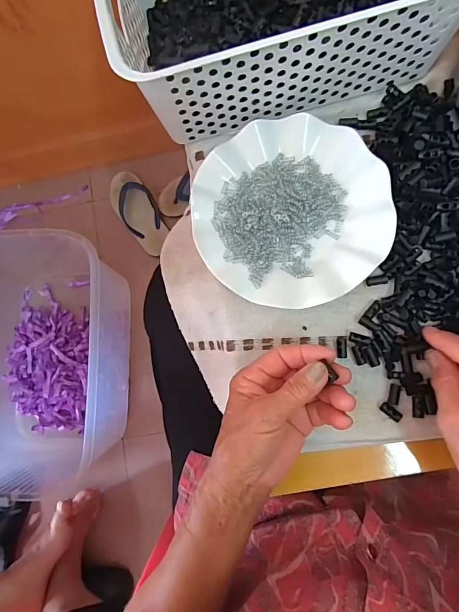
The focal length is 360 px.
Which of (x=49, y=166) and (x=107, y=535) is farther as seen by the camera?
(x=49, y=166)

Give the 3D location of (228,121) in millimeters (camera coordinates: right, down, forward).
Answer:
(-1, -184, 358)

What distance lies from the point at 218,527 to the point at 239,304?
19.0cm

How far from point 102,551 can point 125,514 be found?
7.9 centimetres

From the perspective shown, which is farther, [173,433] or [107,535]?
[107,535]

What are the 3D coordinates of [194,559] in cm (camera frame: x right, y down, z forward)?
(-2.7, 19.9, 28.3)

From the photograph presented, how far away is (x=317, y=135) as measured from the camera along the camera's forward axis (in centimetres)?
35.2

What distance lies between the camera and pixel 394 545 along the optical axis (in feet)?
1.058

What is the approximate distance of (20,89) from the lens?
2.431ft

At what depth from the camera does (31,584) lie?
0.667 m

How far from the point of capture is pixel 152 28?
0.393m

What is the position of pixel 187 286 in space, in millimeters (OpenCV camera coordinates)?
(-49, -23, 417)

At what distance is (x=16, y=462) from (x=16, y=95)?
0.794m

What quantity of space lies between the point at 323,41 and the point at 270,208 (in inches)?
5.33

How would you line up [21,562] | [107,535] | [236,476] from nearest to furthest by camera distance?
[236,476], [21,562], [107,535]

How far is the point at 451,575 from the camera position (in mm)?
324

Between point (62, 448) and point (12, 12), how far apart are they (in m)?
0.838

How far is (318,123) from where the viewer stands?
352mm

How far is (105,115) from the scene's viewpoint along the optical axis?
0.865 metres

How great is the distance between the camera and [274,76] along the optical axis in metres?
0.306

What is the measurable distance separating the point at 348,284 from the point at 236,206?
131mm

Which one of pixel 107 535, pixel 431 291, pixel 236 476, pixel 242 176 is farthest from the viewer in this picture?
pixel 107 535

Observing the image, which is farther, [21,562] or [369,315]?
[21,562]
